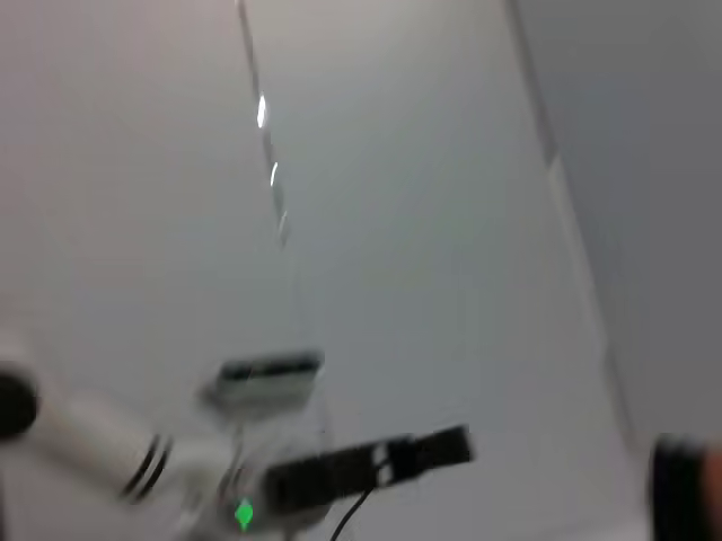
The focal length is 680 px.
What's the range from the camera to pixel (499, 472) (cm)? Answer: Somewhere near 92.2 centimetres.
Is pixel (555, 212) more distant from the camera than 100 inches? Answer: no
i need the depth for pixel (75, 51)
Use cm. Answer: Looks like 92.6 centimetres.
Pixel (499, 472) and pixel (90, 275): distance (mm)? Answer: It comes to 592 millimetres.
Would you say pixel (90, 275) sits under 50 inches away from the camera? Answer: yes
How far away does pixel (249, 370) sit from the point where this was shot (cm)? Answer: That's 87.7 centimetres.
